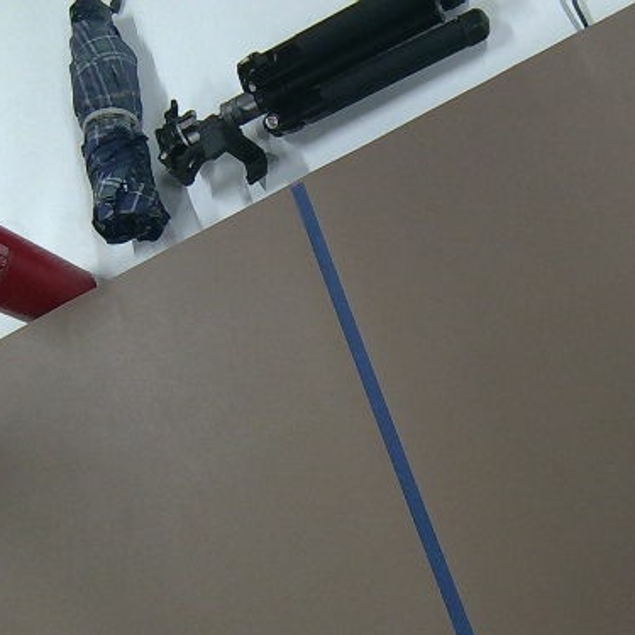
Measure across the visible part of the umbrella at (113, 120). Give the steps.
True size ≈ 5.0 cm
Edge pixels: (82, 125), (140, 116)
Apparent size = √((140 - 82)² + (125 - 116)²) = 59 px
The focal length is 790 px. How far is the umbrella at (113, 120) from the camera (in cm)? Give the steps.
Depth = focal length · true size / apparent size = 790 · 5.0 / 59 = 66.9 cm
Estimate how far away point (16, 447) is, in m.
0.58
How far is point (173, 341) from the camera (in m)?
0.56
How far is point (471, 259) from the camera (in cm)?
51.1
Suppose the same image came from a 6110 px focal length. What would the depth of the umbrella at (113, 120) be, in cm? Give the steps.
Depth = focal length · true size / apparent size = 6110 · 5.0 / 59 = 517.8 cm
